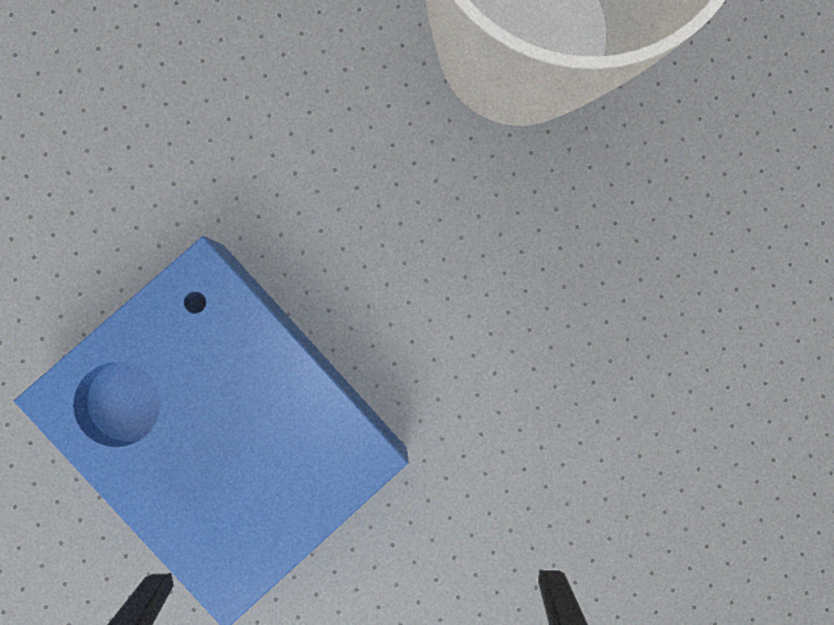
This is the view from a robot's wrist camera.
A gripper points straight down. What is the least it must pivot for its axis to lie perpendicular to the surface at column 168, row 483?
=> 0 degrees
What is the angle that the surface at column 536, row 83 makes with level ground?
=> 84 degrees
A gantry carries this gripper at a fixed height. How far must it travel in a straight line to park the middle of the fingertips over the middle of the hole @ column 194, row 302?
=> 8 cm
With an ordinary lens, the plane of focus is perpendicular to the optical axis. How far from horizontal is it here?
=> 3 degrees
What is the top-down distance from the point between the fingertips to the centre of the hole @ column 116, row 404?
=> 8 cm
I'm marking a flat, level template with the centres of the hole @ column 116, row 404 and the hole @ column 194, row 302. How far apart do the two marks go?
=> 4 cm
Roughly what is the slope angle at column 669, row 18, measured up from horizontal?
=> 82 degrees
